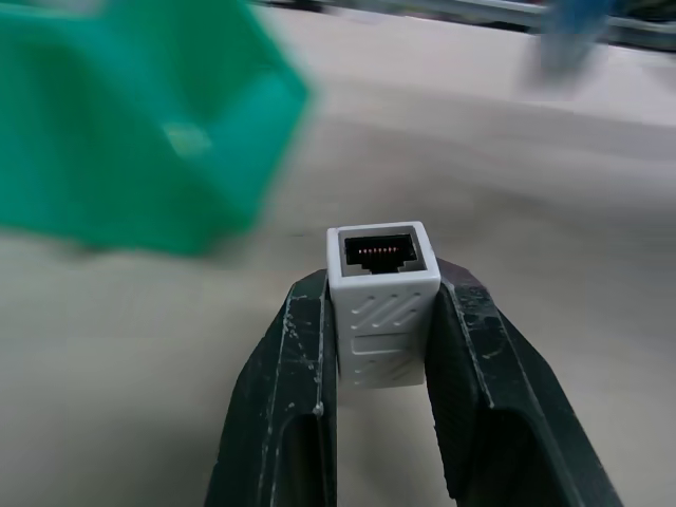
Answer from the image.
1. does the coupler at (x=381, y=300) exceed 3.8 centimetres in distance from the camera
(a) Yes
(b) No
(a)
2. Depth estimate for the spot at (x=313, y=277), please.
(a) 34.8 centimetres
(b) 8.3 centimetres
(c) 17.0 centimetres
(b)
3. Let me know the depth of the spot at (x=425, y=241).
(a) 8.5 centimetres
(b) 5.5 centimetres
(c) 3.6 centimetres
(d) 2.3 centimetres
(a)
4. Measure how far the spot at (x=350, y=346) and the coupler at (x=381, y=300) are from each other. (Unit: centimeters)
1.3 centimetres
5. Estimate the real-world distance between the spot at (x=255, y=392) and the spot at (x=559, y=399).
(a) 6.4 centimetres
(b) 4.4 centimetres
(b)
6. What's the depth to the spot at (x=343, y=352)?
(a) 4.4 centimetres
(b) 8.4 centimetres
(b)
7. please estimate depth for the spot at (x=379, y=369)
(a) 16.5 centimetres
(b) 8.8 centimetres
(b)
